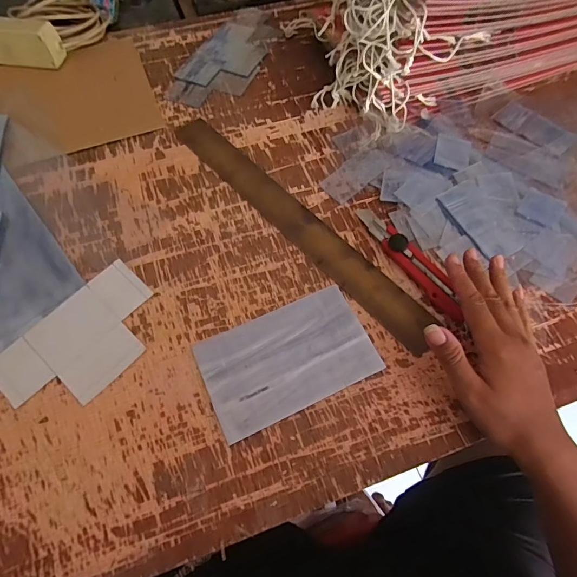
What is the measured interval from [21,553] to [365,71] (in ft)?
2.073

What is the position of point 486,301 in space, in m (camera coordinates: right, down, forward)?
(0.192, 0.012, 0.374)

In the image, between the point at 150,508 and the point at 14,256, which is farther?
the point at 14,256

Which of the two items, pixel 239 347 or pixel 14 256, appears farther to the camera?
pixel 14 256

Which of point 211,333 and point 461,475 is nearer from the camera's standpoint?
point 211,333

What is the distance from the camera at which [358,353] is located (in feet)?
1.306

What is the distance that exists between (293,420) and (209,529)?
116 mm

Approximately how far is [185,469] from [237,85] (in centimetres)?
53.8

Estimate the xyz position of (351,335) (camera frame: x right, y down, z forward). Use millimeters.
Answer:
(66, 50, 406)

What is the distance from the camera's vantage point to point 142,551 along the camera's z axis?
32.7 centimetres

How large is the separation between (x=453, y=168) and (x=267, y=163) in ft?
0.798

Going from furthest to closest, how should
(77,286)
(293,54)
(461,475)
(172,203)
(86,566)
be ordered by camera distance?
(293,54)
(461,475)
(172,203)
(77,286)
(86,566)

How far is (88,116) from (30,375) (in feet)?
1.250

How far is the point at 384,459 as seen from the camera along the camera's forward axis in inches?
14.17

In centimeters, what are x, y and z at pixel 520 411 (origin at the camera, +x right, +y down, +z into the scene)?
(19.7, 10.4, 32.6)

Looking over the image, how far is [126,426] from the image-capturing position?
0.370 meters

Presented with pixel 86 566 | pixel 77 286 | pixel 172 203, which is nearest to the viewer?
pixel 86 566

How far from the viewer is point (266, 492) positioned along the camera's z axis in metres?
0.347

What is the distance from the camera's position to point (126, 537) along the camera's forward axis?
1.087ft

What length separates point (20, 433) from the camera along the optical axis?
14.41 inches

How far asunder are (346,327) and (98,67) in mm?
578

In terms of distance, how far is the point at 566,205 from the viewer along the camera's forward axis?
472 millimetres

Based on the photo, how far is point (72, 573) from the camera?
32.0 centimetres
